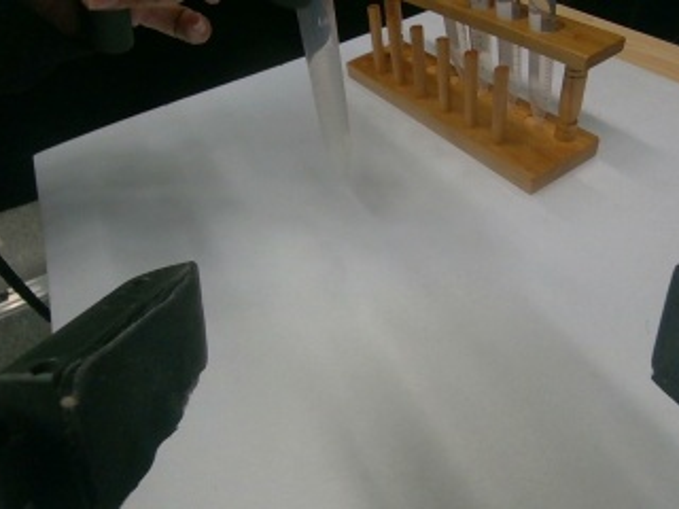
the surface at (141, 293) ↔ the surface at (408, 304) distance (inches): 7.8
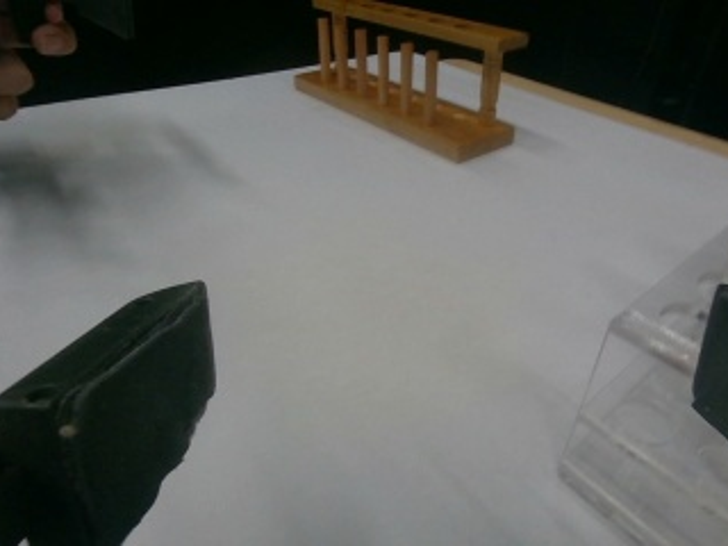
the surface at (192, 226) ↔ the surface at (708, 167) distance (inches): 15.1
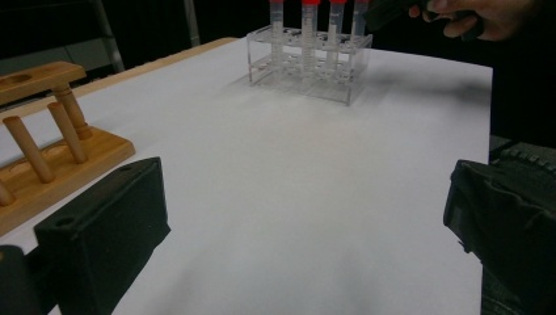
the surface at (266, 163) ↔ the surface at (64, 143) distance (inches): 7.9
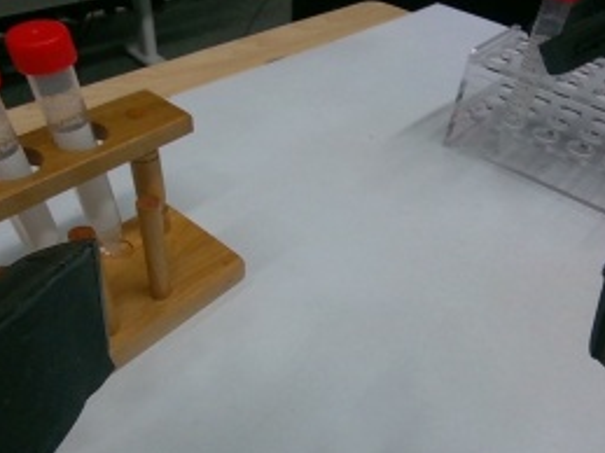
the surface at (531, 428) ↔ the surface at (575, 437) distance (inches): 0.7
